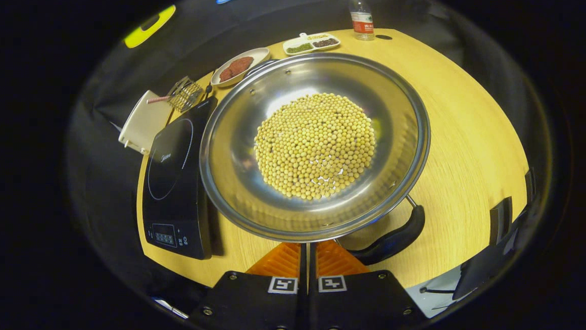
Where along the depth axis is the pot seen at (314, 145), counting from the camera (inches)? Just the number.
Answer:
7.4
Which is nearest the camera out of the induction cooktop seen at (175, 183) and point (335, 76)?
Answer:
point (335, 76)
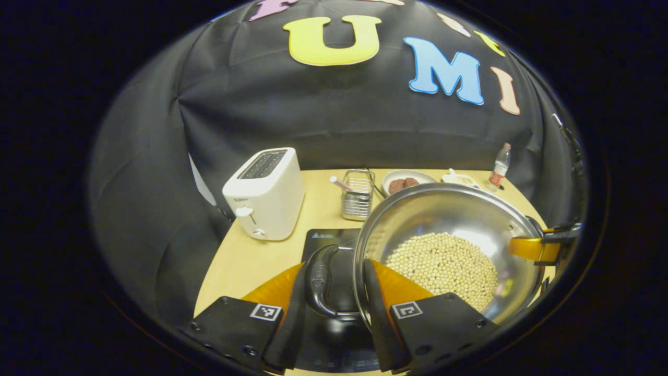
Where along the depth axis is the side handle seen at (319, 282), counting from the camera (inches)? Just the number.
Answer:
4.3
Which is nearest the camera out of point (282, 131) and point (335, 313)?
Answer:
point (335, 313)
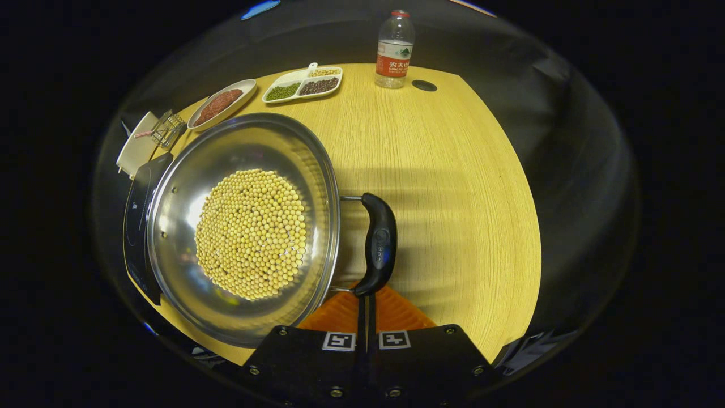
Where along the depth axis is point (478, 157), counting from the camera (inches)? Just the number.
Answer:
8.6
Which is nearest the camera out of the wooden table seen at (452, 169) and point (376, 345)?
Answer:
point (376, 345)
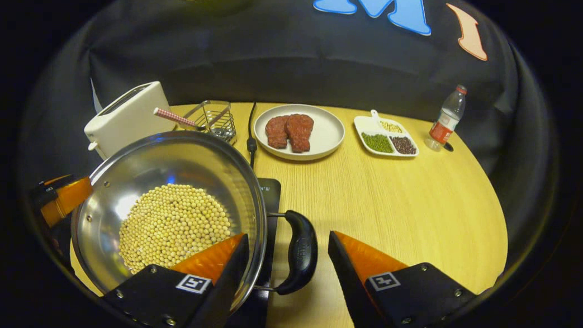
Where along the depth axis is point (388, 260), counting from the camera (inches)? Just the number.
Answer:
3.5
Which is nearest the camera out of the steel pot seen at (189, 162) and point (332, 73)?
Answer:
steel pot seen at (189, 162)
